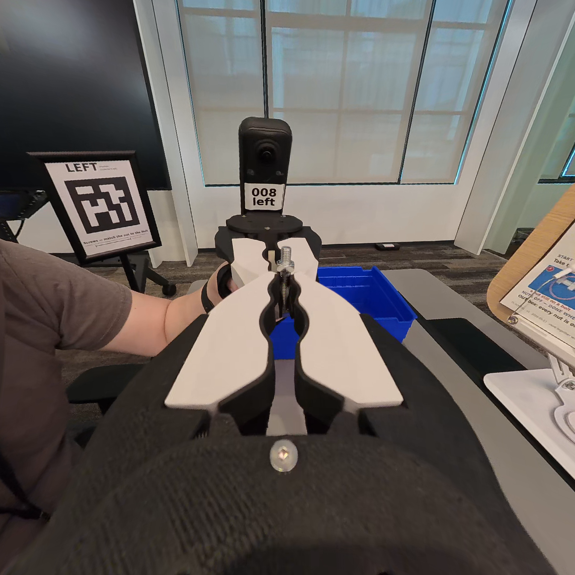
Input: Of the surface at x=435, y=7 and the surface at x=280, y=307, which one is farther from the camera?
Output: It's the surface at x=435, y=7.
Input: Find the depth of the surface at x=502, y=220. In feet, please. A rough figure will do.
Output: 9 ft or so.
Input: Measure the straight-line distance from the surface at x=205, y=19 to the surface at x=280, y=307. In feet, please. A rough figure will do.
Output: Estimated: 10 ft.
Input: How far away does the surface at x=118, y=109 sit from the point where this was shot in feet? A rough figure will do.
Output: Looks like 4 ft.
